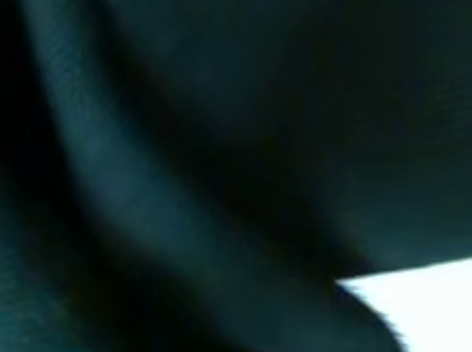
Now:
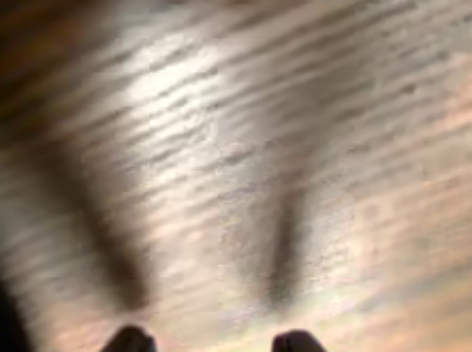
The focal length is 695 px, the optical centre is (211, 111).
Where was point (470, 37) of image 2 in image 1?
out of view
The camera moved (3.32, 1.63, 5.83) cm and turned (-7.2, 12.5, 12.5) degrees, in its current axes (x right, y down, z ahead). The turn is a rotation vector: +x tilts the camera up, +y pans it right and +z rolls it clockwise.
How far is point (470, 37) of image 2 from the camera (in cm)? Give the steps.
Same point in image 1: out of view, so can't triangulate
Estimated depth ≈ 7.1 cm
